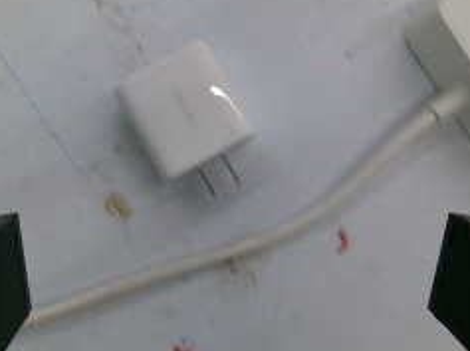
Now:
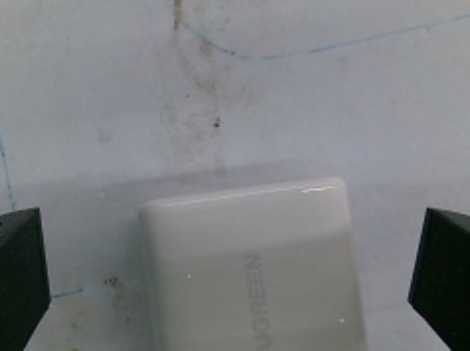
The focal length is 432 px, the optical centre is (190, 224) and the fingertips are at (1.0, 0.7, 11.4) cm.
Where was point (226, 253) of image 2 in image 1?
[162, 92]
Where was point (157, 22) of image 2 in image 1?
[88, 7]
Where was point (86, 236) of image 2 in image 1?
[95, 131]
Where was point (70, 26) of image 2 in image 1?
[43, 26]
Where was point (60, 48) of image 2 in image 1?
[43, 39]
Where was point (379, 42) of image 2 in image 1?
out of view
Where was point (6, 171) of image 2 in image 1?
[40, 114]
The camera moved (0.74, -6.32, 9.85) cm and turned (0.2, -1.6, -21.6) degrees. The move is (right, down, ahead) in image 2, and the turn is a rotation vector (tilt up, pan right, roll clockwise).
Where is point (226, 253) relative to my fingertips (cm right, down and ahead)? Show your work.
Same point in image 1: (162, 92)
Lens distortion: small
Without the rotation = (162, 92) rotated by (-0.2, 1.6, 21.6) degrees = (224, 95)
Shift in y = 95 - 253 = -158 px
Pixels from centre = 95 - 224 = -129 px
Depth = (focal length * move down - pixels from centre * move ahead) / shift = (432 * (-6.32) - (-129) * 9.85) / (-158) = (-2730.24 - (-1270.65)) / (-158) = -1459.59 / (-158) = 9.2 cm
Right of the camera = (x - centre x) * depth / focal length = (226 - 190) * 9.2 / 432 = 0.8 cm
Down from the camera = (y - centre y) * depth / focal length = (253 - 224) * 9.2 / 432 = 0.6 cm
From the fingertips = (right, down, depth) - fingertips = (0.8, 0.6, 9.2) - (1.0, 0.7, 11.4) = (-0.2, -0.1, -2.2) cm
Would closing now pinch that exact spot? yes
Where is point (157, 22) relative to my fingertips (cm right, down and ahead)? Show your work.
Same point in image 1: (88, 7)
Lens distortion: small, but the parallax is too slight for a reliable depth
Depth by eye ~ 12.1 cm
Right of the camera = (x - centre x) * depth / focal length = (157 - 190) * 12.1 / 432 = -0.9 cm
Down from the camera = (y - centre y) * depth / focal length = (22 - 224) * 12.1 / 432 = -5.7 cm
From the fingertips = (right, down, depth) - fingertips = (-0.9, -5.7, 12.1) - (1.0, 0.7, 11.4) = (-1.9, -6.4, 0.7) cm
Would closing now pinch that exact spot? no
